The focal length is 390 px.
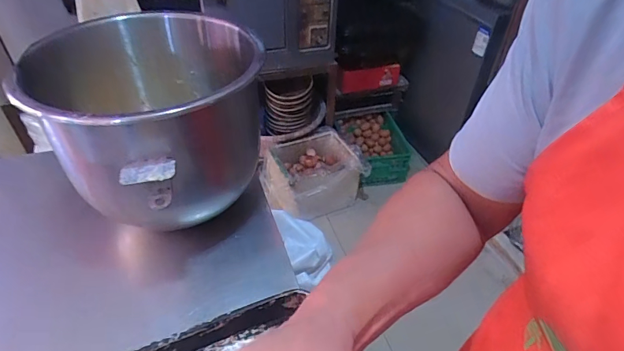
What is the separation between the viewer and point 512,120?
302 mm

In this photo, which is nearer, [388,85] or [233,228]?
[233,228]

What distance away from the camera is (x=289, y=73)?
1.72 metres

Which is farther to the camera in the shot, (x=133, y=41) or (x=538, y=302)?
(x=133, y=41)

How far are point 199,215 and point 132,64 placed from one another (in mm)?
320

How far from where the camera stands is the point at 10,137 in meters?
1.41

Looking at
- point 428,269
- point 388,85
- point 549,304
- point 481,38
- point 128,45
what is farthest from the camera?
point 388,85

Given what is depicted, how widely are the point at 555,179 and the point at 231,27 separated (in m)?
0.56

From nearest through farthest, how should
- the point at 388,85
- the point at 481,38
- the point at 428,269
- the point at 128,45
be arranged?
the point at 428,269 → the point at 128,45 → the point at 481,38 → the point at 388,85

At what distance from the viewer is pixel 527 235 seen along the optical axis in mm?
294

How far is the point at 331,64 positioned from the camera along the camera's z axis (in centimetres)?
181.0

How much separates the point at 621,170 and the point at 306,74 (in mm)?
1614

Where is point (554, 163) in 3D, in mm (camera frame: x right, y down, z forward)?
(161, -8, 260)

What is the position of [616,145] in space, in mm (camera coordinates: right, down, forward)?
(175, -17, 226)

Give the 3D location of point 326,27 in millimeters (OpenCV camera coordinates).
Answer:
(61, -632, 1682)

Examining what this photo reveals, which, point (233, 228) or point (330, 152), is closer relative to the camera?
point (233, 228)

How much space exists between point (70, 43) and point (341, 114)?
155.7 cm

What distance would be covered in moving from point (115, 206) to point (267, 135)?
1.23m

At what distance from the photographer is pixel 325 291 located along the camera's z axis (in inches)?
10.30

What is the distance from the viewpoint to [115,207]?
57.7 cm

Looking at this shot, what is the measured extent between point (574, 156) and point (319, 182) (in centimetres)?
139.9

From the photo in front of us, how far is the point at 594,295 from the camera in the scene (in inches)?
8.85

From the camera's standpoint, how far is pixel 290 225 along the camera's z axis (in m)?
0.98
